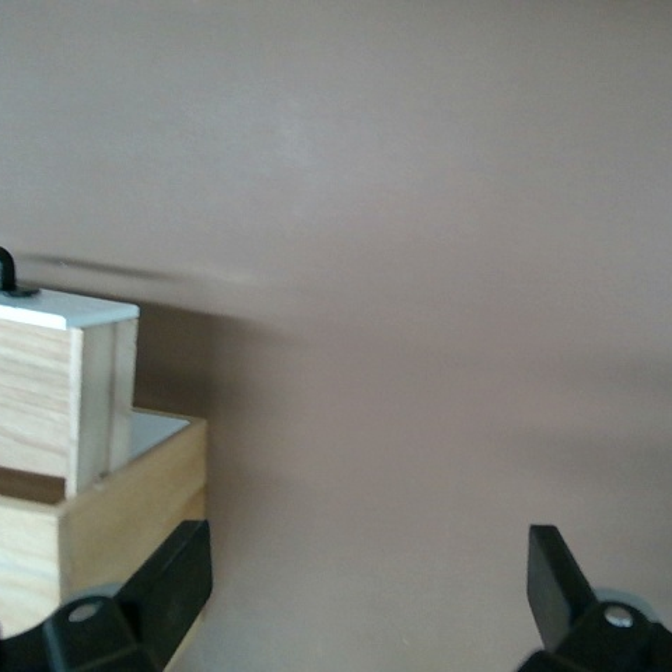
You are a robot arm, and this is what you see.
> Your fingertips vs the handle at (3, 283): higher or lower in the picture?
lower
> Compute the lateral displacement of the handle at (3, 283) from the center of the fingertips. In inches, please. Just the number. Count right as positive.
-11.9
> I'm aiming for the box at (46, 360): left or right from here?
left
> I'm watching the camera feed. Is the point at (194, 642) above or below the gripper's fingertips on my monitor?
below
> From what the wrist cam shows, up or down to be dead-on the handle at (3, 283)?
up
